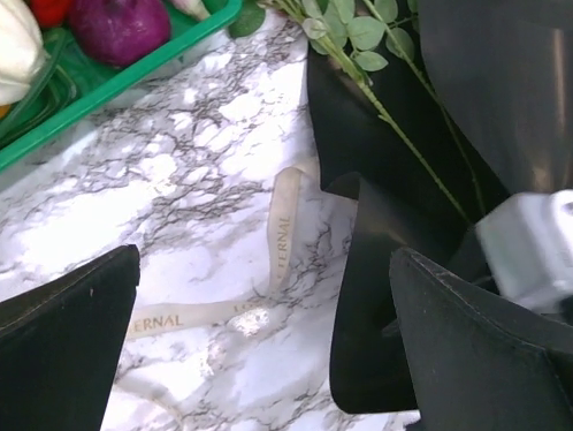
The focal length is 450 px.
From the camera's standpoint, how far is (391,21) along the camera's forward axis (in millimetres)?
453

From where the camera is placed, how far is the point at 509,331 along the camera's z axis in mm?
80

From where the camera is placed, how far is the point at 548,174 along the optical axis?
1.675 ft

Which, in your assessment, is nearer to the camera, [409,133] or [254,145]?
[254,145]

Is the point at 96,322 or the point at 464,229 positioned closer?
the point at 96,322

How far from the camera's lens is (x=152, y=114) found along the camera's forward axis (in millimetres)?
400

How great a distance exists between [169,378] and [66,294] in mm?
339

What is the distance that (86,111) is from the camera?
1.088 feet

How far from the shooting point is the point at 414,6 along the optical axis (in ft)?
1.470

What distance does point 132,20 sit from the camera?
33.9 centimetres

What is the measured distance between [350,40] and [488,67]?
171 mm

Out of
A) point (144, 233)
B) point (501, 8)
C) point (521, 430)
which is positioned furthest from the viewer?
point (501, 8)

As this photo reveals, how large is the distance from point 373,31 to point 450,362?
1.299ft

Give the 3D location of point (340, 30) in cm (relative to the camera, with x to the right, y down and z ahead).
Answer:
(5.1, -17.5, 42.1)

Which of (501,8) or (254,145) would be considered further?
(501,8)

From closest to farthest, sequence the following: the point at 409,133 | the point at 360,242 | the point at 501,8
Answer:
the point at 360,242 < the point at 409,133 < the point at 501,8

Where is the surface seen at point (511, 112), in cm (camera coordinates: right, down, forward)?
(25.0, -11.5, 49.6)

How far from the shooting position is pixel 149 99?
39.9 cm

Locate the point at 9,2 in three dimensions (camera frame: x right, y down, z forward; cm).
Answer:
(-19.2, -14.7, 30.2)

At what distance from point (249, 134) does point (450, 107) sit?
0.211 m

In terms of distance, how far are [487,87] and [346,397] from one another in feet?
1.182

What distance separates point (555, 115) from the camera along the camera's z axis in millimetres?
512

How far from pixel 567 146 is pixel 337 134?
0.936 ft
